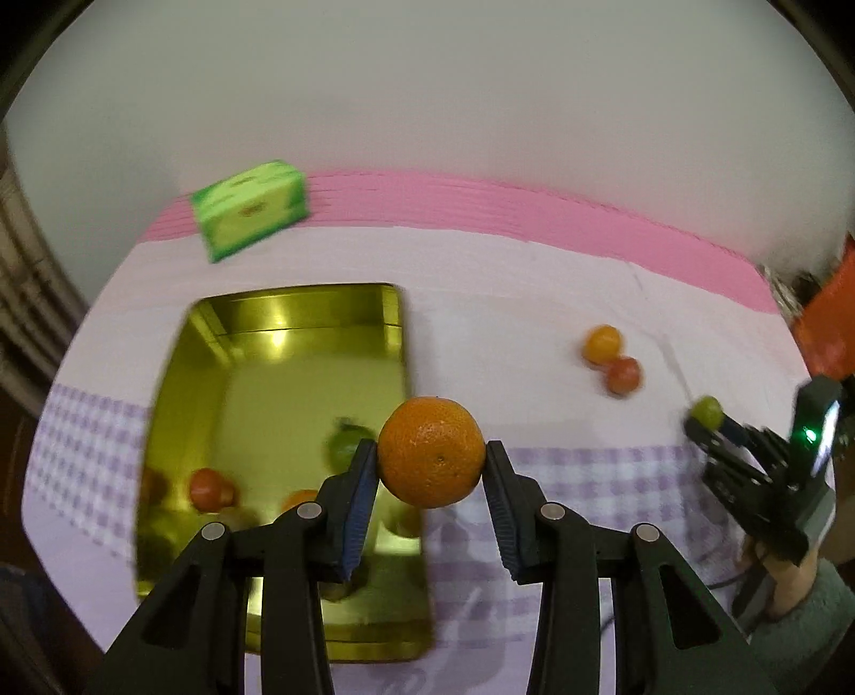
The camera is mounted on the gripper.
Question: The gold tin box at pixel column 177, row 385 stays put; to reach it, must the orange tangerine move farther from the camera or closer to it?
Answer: Farther

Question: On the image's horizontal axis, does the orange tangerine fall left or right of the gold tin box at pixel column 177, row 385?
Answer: Right

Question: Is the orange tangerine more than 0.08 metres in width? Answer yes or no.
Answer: No

